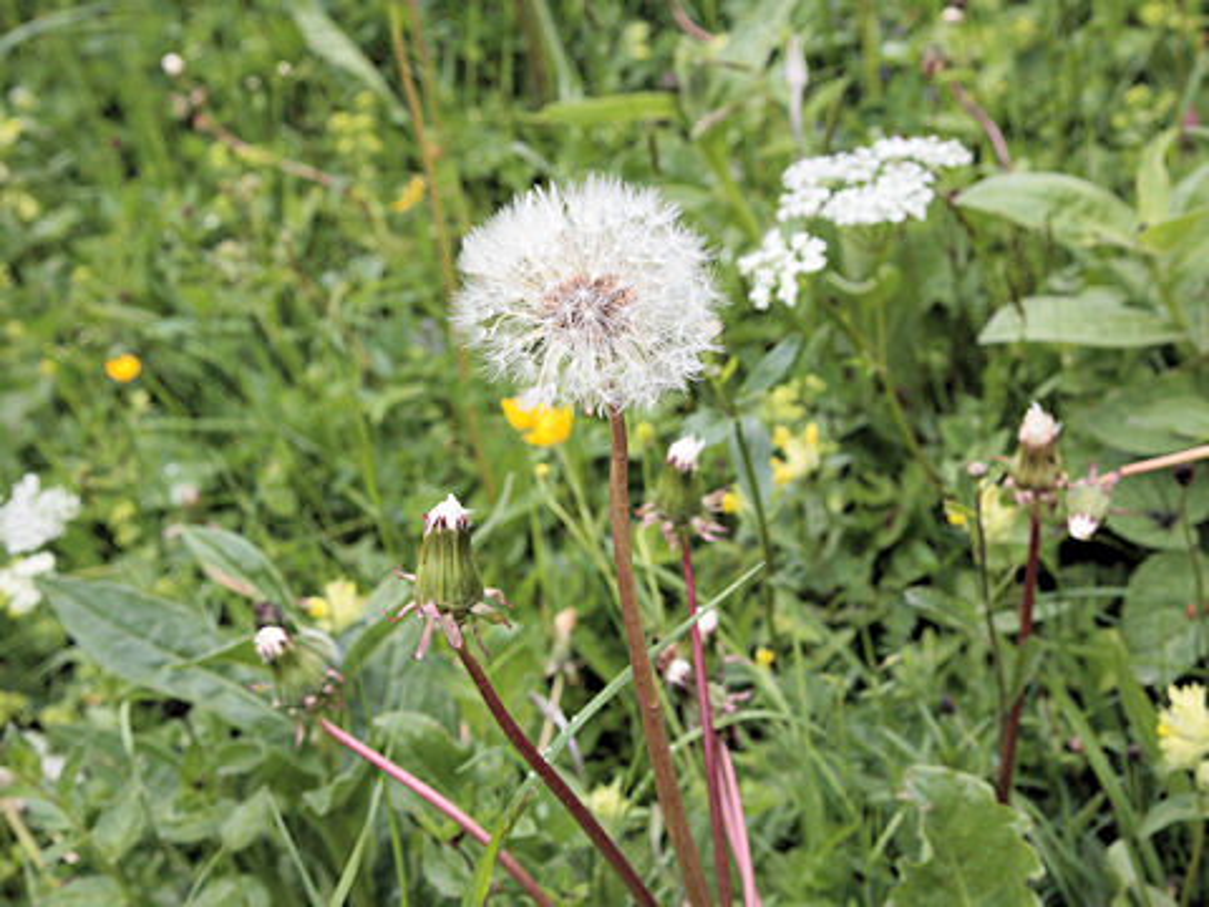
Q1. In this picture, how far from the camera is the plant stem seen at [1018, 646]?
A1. 340 mm

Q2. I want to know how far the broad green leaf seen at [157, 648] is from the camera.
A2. 398 mm

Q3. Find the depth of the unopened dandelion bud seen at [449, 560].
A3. 278 mm

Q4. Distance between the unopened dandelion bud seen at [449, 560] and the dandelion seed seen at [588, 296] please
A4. 50 mm

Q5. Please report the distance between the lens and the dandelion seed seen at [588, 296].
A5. 287 mm

